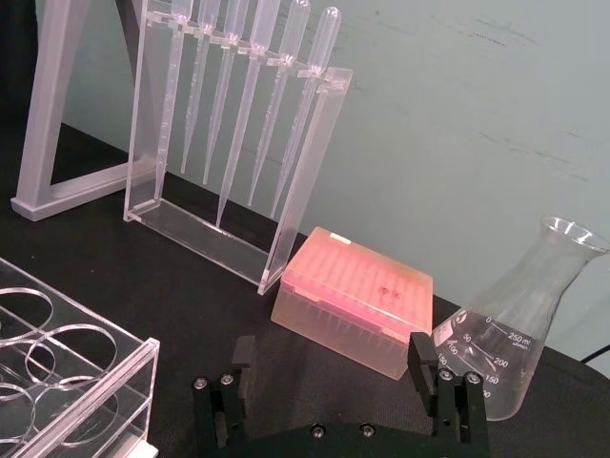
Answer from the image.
By my estimate, pixel (393, 56) is 59.2 centimetres from the camera.
The distance separating pixel (258, 122) and pixel (335, 385) is roughly 55.2 centimetres.
From the viewpoint of this photo, pixel (335, 385) is 26.8 centimetres away.
The camera is separated from pixel (318, 281) by 27.8 centimetres.
Along the camera's viewing axis, pixel (258, 122) is 70.9 centimetres out.
The vector from pixel (393, 56) to pixel (544, 197) has a length of 33.2 centimetres.
The camera's distance to pixel (544, 197) is greater than its distance to pixel (183, 368) by 35.7 centimetres.
